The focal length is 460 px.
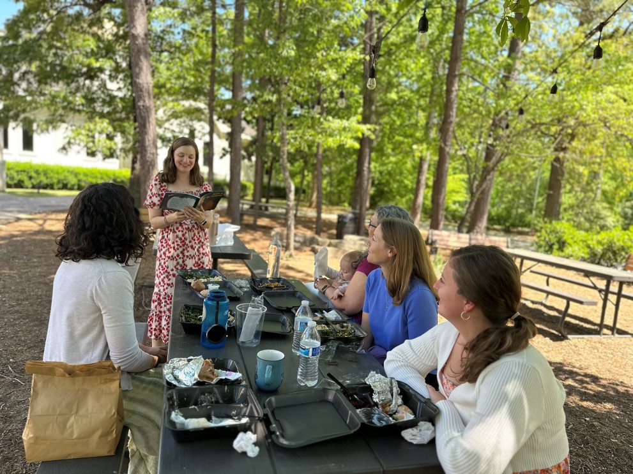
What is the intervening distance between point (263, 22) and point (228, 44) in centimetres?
286

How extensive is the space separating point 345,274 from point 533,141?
39.3 ft

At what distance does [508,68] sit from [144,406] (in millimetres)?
11232

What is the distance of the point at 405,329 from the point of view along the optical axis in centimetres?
263

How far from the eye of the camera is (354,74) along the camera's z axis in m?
11.8

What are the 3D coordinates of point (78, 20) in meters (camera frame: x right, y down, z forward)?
(-6.19, -5.64, 11.91)

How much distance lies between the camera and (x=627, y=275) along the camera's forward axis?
232 inches

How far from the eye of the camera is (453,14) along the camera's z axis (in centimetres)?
1156

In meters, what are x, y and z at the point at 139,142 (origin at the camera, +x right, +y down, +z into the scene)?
(-2.96, -1.58, 7.64)

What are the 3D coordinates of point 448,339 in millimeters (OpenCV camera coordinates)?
(584, 451, 2018)

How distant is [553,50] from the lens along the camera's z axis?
1319 cm

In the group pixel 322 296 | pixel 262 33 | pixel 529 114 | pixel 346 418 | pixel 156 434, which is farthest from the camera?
pixel 529 114

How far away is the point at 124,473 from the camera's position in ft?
8.19

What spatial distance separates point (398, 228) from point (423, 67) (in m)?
11.7

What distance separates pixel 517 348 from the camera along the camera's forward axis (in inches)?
63.1

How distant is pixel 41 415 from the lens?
173cm

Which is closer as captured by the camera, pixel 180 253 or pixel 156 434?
pixel 156 434

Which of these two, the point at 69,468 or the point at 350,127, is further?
the point at 350,127

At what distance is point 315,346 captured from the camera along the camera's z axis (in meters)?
1.95

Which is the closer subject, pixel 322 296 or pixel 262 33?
pixel 322 296

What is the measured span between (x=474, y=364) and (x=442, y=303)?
0.27 metres

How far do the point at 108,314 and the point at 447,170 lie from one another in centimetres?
864

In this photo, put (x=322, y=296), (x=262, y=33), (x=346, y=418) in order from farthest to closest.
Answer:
1. (x=262, y=33)
2. (x=322, y=296)
3. (x=346, y=418)
